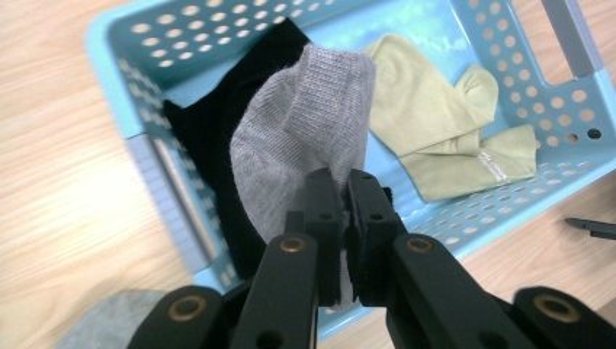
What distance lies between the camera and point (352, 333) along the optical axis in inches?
10.46

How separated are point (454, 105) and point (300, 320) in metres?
0.261

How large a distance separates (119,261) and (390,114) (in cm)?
24.4

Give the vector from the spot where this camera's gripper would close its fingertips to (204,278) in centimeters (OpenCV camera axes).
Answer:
(-6.5, 4.8, 5.4)

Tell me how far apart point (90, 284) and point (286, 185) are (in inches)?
7.97

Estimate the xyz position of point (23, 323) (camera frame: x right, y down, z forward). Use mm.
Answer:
(-204, 106, 225)

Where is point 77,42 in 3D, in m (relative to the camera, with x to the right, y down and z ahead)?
(-0.173, -0.099, 0.234)

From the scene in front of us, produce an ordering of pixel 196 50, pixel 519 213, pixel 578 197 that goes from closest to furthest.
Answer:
pixel 519 213
pixel 196 50
pixel 578 197

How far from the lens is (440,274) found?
0.062 metres

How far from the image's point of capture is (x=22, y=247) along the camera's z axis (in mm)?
226

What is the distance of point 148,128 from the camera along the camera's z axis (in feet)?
0.568

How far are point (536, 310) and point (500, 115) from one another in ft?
0.918

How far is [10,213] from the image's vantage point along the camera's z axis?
22.5 centimetres

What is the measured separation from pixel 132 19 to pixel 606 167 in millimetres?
315

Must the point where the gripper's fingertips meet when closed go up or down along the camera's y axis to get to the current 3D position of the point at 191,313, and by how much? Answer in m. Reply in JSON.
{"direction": "down", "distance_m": 0.017}

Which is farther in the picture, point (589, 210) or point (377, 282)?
point (589, 210)

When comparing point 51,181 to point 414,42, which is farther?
point 414,42

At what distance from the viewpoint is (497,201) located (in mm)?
232

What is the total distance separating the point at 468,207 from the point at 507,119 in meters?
0.101

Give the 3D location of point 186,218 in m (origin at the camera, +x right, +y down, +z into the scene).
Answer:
(-0.065, 0.024, 0.169)

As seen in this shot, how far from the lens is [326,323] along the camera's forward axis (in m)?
0.182

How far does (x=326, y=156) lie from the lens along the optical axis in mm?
113

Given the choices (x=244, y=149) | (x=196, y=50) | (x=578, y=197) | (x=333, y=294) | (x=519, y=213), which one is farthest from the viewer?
(x=578, y=197)

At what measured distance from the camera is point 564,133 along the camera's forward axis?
0.811ft

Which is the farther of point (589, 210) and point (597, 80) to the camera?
point (589, 210)

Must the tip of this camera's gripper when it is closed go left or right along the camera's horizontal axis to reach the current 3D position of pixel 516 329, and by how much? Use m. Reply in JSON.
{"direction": "right", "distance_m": 0.023}

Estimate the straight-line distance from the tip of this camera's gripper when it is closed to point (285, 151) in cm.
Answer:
2.6
